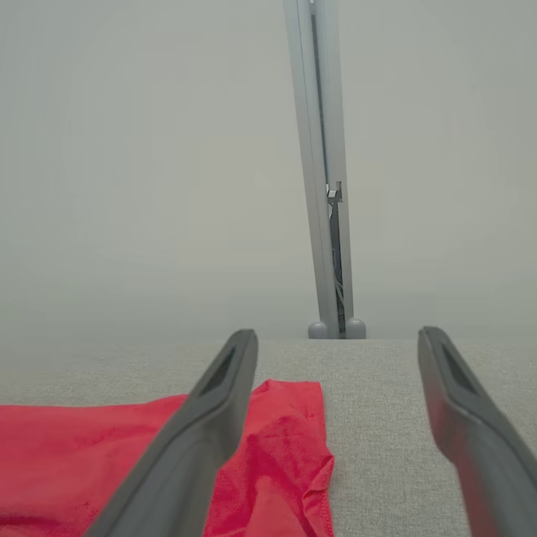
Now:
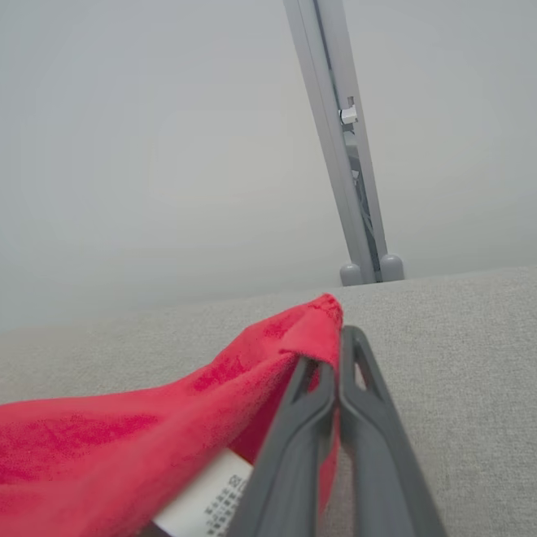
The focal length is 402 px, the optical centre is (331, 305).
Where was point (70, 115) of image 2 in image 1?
[80, 153]
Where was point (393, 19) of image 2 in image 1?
[381, 126]
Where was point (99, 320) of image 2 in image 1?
[79, 344]
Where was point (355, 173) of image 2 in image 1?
[334, 241]
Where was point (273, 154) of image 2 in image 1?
[264, 216]
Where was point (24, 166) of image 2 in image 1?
[21, 189]
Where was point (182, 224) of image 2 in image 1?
[166, 265]
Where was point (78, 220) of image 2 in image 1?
[62, 247]
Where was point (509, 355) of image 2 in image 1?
hidden
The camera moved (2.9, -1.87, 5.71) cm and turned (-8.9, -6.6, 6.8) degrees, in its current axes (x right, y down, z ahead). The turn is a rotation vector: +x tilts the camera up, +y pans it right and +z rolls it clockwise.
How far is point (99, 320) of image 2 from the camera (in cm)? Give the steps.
Same point in image 1: (79, 344)
Lens distortion: small
Corrected for the turn = (79, 344) rotated by (8.9, 6.6, -6.8) degrees = (143, 306)
Disparity in x = 143 - 99 = 44 px
Pixels from centre = 143 - 331 = -188 px
Depth = (focal length * move right - pixels from centre * move ahead) / disparity = (402 * 2.9 - (-188) * 5.71) / 44 = (1165.8 - (-1073.48)) / 44 = 2239.28 / 44 = 50.9 cm
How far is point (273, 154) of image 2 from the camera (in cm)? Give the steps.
Same point in image 1: (264, 216)
Lens distortion: small
Corrected for the turn = (264, 216) rotated by (8.9, 6.6, -6.8) degrees = (295, 156)
Disparity in x = 295 - 273 = 22 px
Pixels from centre = 295 - 331 = -36 px
Depth = (focal length * move right - pixels from centre * move ahead) / disparity = (402 * 2.9 - (-36) * 5.71) / 22 = (1165.8 - (-205.56)) / 22 = 1371.36 / 22 = 62.3 cm
